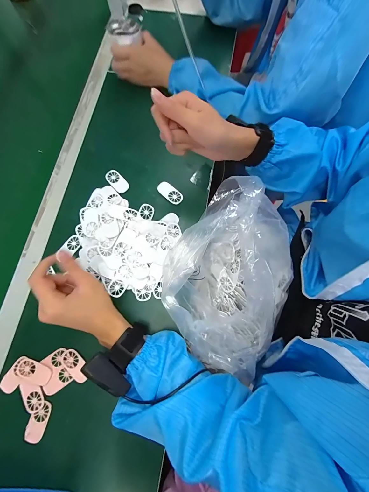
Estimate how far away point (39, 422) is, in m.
0.351
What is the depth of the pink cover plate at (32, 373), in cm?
36.8
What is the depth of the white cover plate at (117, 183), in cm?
46.1
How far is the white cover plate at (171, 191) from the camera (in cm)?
45.5
